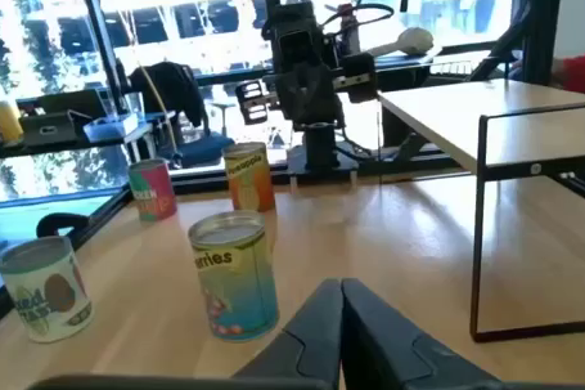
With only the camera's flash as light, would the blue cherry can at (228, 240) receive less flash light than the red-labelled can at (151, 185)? No
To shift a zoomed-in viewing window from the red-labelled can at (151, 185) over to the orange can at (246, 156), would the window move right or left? Right
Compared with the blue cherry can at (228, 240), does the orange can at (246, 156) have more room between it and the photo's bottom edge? Yes
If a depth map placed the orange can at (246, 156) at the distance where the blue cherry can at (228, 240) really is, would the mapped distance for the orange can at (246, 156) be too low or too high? Too low
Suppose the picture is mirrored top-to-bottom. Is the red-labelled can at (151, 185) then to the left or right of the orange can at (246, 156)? Left
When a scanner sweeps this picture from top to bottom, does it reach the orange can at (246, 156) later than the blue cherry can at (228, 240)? No
